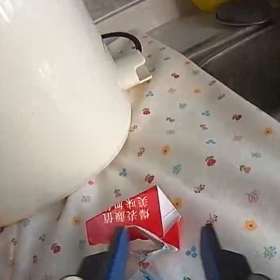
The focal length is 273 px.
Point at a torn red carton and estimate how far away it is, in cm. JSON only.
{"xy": [135, 220], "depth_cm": 15.3}
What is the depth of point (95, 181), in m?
0.216
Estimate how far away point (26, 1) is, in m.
0.122
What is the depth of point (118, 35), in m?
0.309
